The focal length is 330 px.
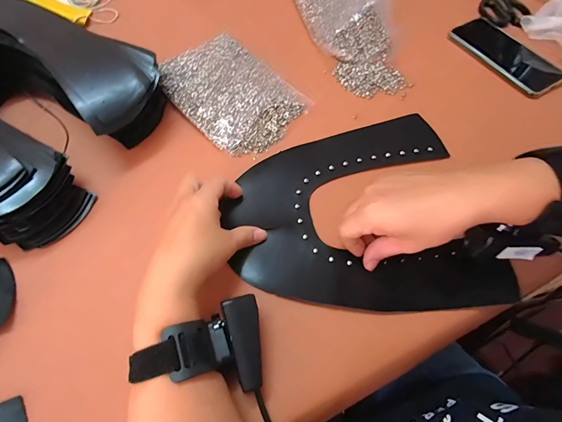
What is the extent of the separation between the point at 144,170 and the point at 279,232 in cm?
17.5

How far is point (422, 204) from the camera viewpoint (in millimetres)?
269

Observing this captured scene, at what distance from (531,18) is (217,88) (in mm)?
507

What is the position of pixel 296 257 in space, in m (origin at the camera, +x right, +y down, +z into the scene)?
(0.014, 0.047, 0.334)

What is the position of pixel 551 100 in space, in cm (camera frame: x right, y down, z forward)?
(42.6, -17.6, 56.3)

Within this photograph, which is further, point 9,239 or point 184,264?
point 9,239

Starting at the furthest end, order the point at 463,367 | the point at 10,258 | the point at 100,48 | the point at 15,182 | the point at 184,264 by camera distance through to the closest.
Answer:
the point at 463,367
the point at 100,48
the point at 10,258
the point at 15,182
the point at 184,264

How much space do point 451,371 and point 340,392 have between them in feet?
0.78

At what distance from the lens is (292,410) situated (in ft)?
0.89

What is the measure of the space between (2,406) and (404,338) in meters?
0.35

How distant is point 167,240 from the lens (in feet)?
0.83

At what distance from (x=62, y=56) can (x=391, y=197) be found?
0.36 meters

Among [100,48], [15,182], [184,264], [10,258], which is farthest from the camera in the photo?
[100,48]

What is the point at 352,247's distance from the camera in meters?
0.33

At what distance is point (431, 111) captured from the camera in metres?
0.66

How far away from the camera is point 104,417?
24.2cm

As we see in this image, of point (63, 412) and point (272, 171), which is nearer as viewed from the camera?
point (63, 412)

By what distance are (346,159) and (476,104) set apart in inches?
14.82

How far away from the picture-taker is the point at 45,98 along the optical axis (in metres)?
0.39

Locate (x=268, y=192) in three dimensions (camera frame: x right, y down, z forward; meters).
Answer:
(-0.016, -0.021, 0.367)

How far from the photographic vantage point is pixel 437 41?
1.961 ft

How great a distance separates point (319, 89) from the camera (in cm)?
47.3

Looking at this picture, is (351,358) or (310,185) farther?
(310,185)
